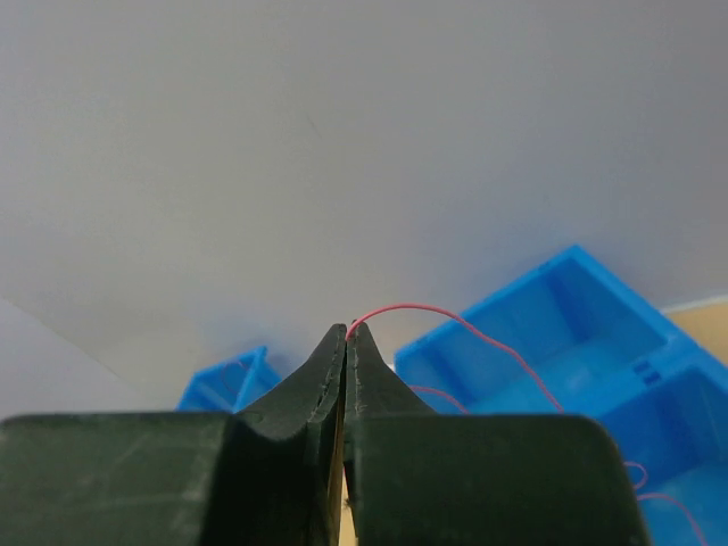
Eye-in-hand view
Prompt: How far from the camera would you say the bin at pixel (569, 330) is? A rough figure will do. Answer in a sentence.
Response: Measured from the camera, the bin at pixel (569, 330) is 45 cm away.

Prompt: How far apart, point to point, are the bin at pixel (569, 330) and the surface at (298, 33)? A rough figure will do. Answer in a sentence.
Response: The distance from the bin at pixel (569, 330) to the surface at (298, 33) is 37 cm.

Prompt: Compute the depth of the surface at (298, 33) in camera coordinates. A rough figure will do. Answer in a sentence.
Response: Along the camera's viewing axis, the surface at (298, 33) is 35 cm out.

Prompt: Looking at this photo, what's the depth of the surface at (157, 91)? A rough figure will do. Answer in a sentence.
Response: The surface at (157, 91) appears at a camera distance of 41 cm.

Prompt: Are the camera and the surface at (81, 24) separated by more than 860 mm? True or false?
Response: false

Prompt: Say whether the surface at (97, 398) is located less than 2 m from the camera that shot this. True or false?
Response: true

